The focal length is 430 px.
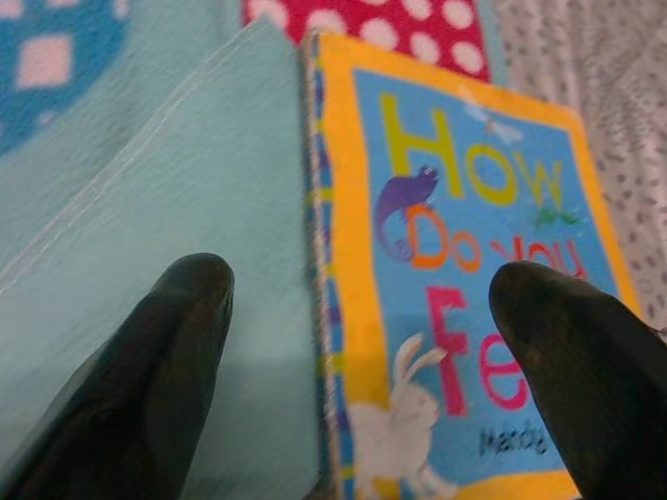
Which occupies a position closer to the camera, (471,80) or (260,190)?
(260,190)

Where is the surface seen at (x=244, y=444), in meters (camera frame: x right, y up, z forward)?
(-0.025, -0.052, 0.113)

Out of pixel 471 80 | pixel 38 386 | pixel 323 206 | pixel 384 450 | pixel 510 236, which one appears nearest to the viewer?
pixel 38 386

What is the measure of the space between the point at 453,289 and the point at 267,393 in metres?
0.076

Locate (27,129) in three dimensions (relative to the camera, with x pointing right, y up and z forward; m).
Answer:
(-0.093, 0.036, 0.125)

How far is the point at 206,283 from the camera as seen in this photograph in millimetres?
86

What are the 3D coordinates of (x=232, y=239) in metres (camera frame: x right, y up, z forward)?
(-0.033, 0.003, 0.131)

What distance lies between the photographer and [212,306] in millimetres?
83

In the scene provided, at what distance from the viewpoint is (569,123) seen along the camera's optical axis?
23.4 centimetres

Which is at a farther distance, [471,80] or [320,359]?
[471,80]

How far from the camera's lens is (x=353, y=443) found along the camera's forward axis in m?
0.122

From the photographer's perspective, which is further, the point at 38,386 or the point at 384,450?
the point at 384,450

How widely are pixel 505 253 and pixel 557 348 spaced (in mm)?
101

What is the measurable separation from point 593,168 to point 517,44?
0.086 meters

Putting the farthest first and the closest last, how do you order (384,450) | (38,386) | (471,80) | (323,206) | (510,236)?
1. (471,80)
2. (510,236)
3. (323,206)
4. (384,450)
5. (38,386)

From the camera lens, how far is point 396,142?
0.551 feet

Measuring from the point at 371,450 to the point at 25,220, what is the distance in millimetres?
117

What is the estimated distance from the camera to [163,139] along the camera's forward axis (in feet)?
0.445

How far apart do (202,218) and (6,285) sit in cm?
5.2

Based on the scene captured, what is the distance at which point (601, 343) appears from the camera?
0.218ft

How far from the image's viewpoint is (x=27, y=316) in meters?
0.107

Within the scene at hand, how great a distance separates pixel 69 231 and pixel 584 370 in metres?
0.128

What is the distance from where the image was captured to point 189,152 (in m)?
0.137
